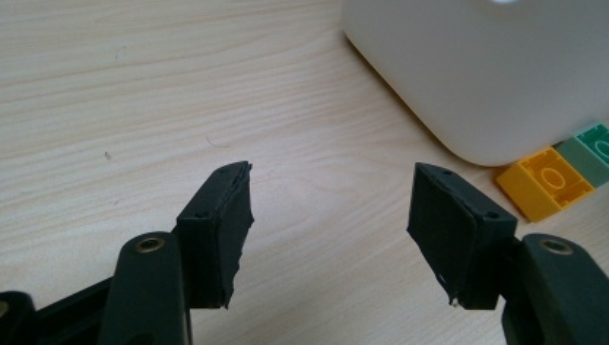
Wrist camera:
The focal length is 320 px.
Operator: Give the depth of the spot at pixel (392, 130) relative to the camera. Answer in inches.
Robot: 8.0 in
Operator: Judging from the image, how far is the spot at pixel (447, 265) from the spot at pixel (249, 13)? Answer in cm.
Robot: 23.7 cm
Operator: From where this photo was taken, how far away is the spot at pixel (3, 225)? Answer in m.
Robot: 0.138 m
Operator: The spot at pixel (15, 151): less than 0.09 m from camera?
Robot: no
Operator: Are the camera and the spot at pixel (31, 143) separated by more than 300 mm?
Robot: no
